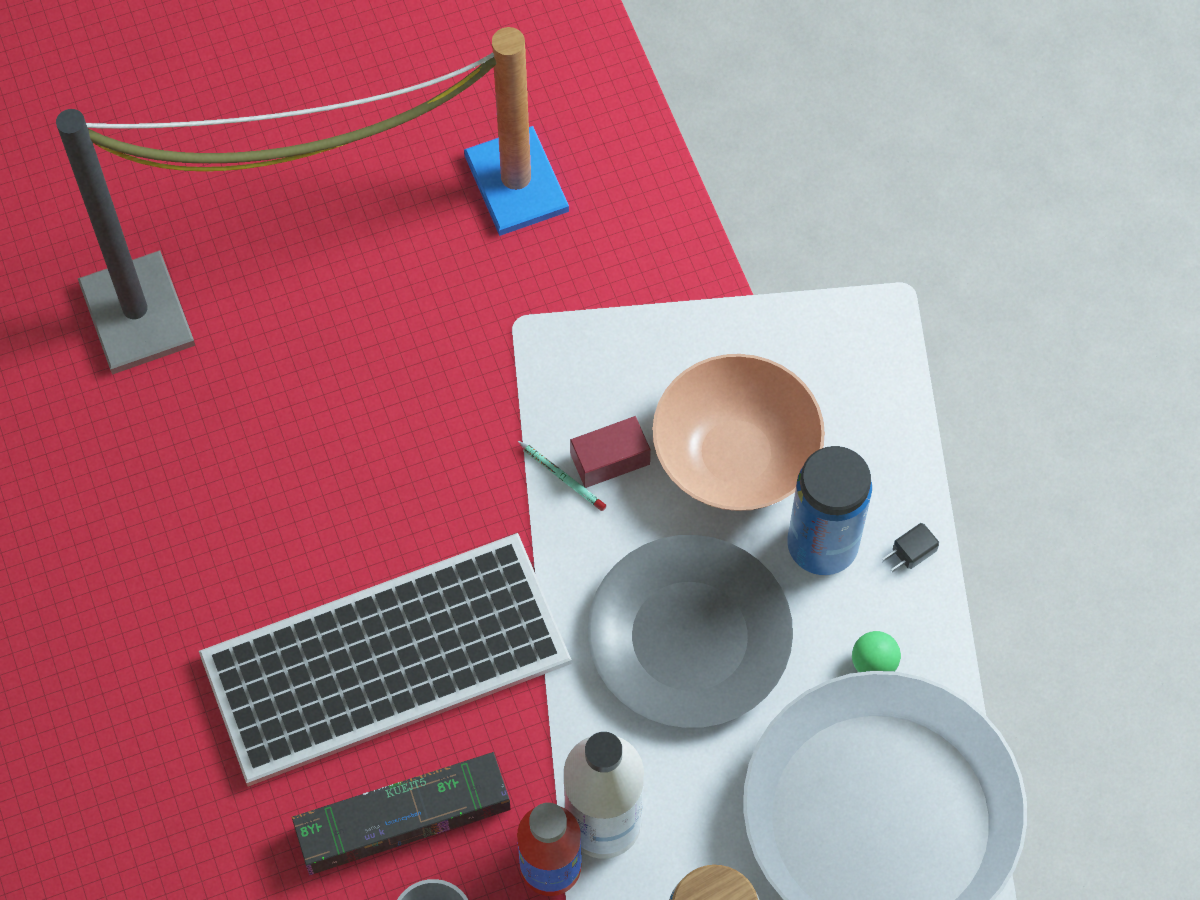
Depth estimate for the bottle at pixel 605,793, please. Reply in plain English. -> Close to 2.14 m.
Depth estimate for the block at pixel 610,451, please. Reply in plain English. -> Close to 2.40 m.
Depth estimate for point 610,150, please. Reply in plain English. -> Close to 2.57 m.
Depth estimate for the jar at pixel 829,510, please. Reply in plain English. -> Close to 2.26 m.
Depth estimate for the plug at pixel 914,547, please. Reply in plain English. -> Close to 2.38 m.
Depth estimate for point 80,438, please. Reply in plain English. -> Close to 2.45 m.
